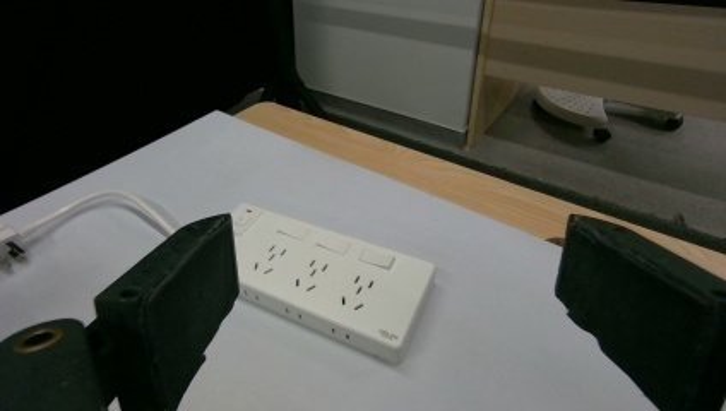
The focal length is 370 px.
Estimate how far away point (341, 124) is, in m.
1.884
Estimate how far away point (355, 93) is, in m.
1.793
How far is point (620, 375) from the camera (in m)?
0.264
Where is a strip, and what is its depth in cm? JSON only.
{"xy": [331, 285], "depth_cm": 30.9}
